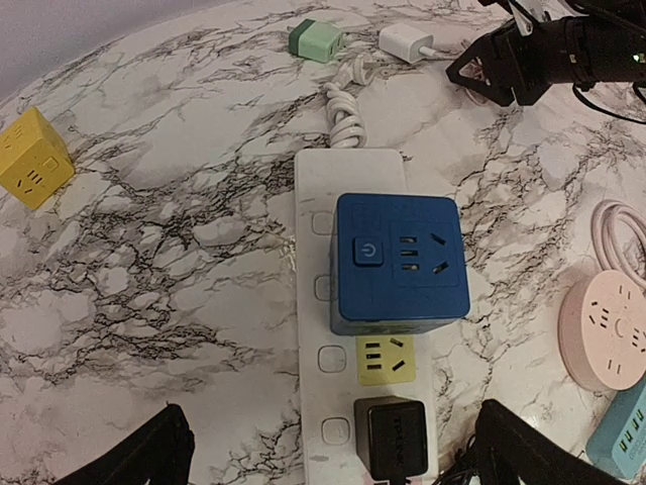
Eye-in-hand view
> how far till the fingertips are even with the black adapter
27 millimeters
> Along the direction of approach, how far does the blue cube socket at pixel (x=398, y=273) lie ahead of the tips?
64 millimeters
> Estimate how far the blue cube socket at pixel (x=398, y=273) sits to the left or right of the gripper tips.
Right 28 millimeters
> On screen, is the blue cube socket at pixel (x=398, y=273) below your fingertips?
No
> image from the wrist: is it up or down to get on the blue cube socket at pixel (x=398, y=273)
Up
